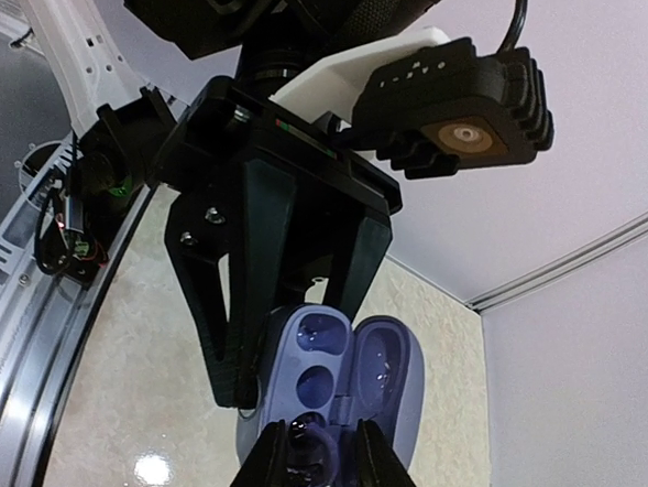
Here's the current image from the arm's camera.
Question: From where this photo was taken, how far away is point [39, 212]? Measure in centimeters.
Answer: 31.3 centimeters.

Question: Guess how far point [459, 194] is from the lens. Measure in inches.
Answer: 23.0 inches.

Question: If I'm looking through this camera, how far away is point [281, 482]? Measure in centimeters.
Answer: 7.2 centimeters.

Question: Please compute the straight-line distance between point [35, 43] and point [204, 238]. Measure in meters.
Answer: 0.520 meters.

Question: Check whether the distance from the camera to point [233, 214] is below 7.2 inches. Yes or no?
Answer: Yes.

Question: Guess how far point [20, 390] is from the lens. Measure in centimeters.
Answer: 23.7 centimeters.

